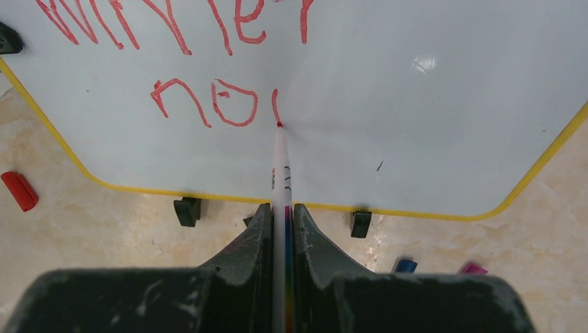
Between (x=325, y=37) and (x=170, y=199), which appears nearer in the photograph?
(x=325, y=37)

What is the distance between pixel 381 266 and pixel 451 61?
0.19 meters

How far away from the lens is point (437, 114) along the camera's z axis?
17.4 cm

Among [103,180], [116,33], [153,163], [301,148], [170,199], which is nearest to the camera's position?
[116,33]

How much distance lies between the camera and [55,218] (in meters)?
0.30

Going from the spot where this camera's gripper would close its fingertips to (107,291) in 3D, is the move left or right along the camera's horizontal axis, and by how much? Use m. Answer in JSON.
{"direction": "left", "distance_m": 0.017}

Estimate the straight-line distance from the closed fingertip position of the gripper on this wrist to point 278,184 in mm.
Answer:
13

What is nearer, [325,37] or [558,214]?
[325,37]

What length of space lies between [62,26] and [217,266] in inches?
6.76

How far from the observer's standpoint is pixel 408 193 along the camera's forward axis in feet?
0.74

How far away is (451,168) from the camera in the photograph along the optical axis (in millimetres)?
203

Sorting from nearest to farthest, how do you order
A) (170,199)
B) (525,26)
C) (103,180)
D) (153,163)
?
(525,26) < (153,163) < (103,180) < (170,199)

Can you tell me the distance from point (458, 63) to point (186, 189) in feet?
0.71

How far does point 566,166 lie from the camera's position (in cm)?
26.5

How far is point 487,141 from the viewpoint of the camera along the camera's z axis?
0.601 ft

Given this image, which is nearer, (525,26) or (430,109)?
(525,26)

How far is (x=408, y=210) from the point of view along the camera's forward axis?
0.792ft

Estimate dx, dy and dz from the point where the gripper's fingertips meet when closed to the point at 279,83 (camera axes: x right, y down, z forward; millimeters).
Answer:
(-5, -69, 23)

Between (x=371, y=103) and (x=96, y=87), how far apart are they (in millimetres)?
172

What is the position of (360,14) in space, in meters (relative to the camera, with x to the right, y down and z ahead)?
(0.031, -0.072, 0.140)

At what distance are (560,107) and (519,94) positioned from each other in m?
0.03

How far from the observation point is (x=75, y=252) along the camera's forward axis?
29.4 centimetres

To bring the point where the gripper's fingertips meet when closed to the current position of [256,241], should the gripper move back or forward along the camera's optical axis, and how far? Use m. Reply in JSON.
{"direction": "back", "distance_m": 0.056}

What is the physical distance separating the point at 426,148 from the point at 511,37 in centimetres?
7.4

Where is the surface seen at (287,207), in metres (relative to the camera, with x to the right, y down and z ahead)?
(-0.003, 0.017, 0.132)

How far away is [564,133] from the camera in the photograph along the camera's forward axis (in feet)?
0.57

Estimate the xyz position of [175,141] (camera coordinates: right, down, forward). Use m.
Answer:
(-0.086, -0.020, 0.216)
